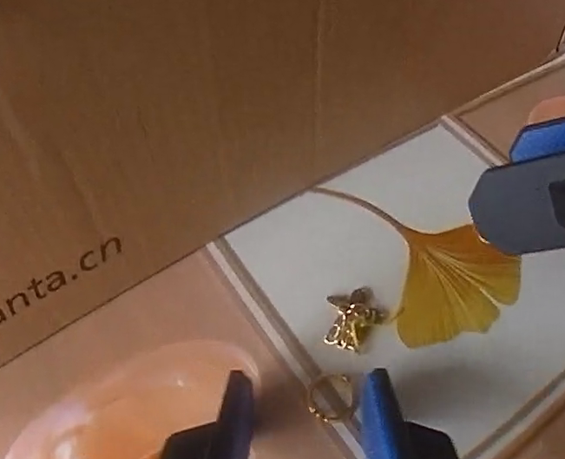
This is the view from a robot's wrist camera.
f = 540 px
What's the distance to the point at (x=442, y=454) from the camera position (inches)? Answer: 3.4 in
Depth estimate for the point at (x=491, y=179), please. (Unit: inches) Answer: 3.8 in
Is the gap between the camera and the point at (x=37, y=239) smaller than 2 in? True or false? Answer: False
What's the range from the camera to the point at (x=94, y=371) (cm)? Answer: 13.1 cm
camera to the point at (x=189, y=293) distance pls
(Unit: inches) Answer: 5.7 in
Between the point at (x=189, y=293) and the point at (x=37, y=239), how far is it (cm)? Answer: 4.6 cm
